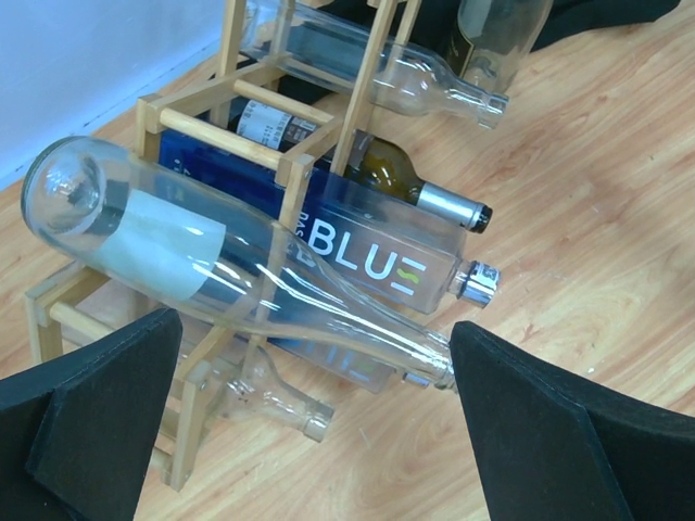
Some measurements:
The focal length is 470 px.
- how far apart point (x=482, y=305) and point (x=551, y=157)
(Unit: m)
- Approximately 0.271 m.
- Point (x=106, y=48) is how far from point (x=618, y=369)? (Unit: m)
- Approximately 0.663 m.
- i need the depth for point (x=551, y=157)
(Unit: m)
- Approximately 0.555 m.
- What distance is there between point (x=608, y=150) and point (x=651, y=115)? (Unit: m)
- Approximately 0.067 m.
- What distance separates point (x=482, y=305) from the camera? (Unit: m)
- Approximately 0.372 m.
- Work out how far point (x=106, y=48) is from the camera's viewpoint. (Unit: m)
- Approximately 0.521 m.
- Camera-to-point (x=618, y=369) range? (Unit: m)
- Approximately 0.501 m.
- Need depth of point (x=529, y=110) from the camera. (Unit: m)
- Approximately 0.569 m.
